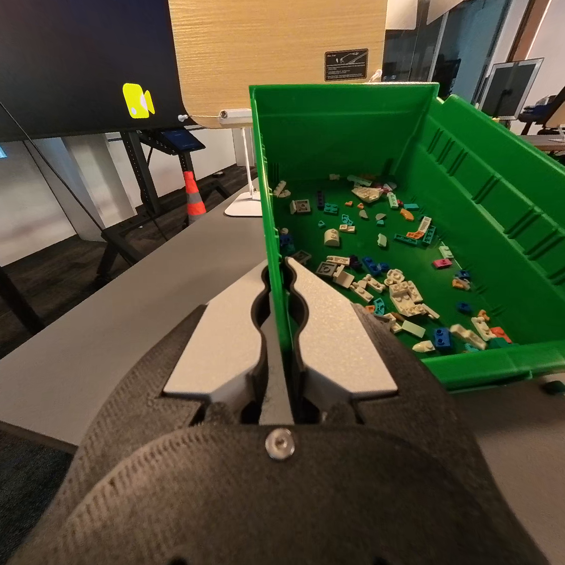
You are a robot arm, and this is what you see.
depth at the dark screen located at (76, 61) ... 36.9 inches.
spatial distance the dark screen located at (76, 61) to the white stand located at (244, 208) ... 44.0 inches.
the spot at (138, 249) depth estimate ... 83.4 inches.
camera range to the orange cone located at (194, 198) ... 55.1 inches.
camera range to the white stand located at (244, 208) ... 19.8 inches.
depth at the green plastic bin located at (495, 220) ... 7.8 inches.
